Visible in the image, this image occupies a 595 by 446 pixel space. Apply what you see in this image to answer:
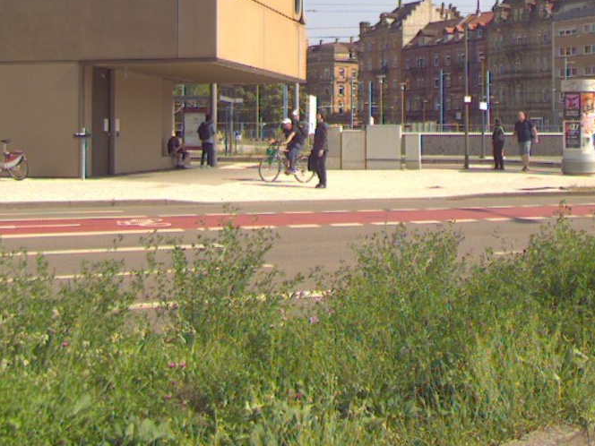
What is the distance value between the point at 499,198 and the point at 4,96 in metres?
12.8

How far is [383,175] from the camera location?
979 inches

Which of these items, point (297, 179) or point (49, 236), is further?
point (297, 179)

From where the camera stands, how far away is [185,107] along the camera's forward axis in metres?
43.6

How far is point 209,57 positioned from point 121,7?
2477 mm

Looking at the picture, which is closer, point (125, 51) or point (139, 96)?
point (125, 51)

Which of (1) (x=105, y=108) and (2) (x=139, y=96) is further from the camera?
(2) (x=139, y=96)

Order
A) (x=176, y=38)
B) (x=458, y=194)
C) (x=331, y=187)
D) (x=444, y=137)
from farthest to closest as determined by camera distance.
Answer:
(x=444, y=137)
(x=176, y=38)
(x=331, y=187)
(x=458, y=194)

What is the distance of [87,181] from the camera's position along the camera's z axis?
63.4 feet

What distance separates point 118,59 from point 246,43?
141 inches

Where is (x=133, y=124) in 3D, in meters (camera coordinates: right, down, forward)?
(-4.73, -2.72, 25.30)

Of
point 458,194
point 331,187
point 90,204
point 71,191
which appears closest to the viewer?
point 90,204

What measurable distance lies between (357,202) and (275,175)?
7.11 m

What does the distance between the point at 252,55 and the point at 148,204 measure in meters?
9.93

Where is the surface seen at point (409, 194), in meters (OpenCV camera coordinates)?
(2.32, -0.57, 18.28)

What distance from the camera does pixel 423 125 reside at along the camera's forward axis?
176ft

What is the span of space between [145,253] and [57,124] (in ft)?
43.6

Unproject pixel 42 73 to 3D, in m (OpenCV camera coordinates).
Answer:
(-6.41, -3.61, 22.07)

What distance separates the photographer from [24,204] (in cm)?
1522

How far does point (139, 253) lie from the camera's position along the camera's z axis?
9.86 metres

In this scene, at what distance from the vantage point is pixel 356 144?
2912cm

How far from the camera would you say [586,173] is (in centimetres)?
2413

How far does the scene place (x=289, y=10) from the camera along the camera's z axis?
27992 mm
